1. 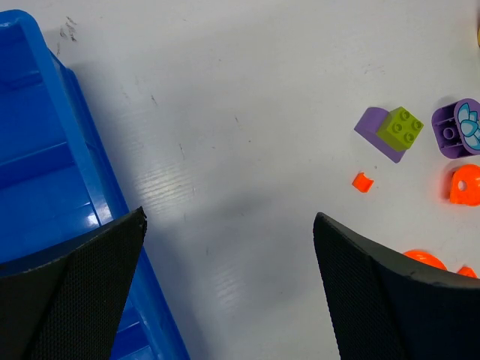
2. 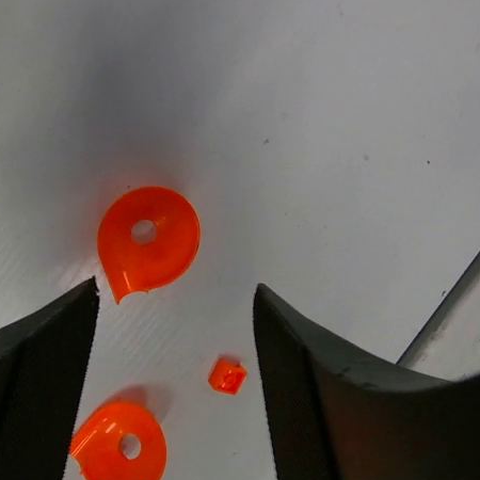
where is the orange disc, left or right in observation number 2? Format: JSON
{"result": "left"}
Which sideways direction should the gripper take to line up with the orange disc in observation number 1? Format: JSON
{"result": "right"}
